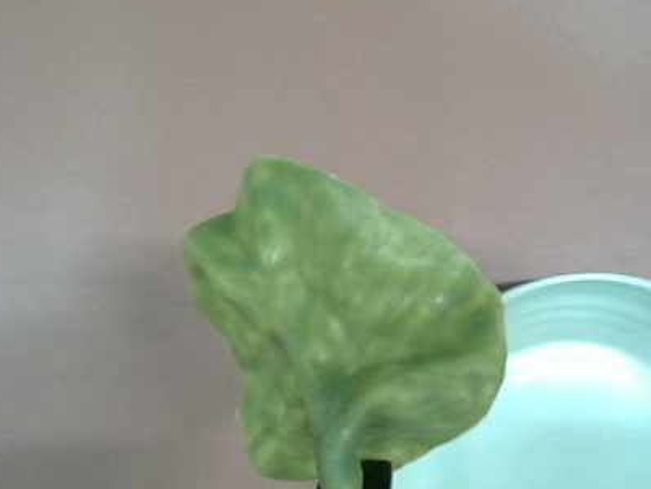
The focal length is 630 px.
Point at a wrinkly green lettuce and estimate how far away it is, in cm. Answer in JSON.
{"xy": [361, 324], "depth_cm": 13.4}
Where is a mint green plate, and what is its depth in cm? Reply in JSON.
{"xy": [630, 458], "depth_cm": 29.1}
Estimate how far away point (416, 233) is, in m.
0.135
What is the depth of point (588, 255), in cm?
30.7
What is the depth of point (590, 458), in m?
0.289
